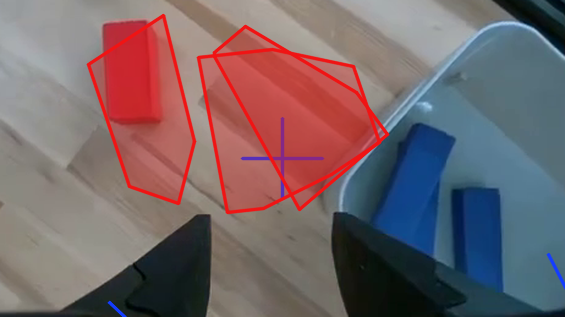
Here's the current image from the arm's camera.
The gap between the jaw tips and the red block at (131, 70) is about 17.3 cm.
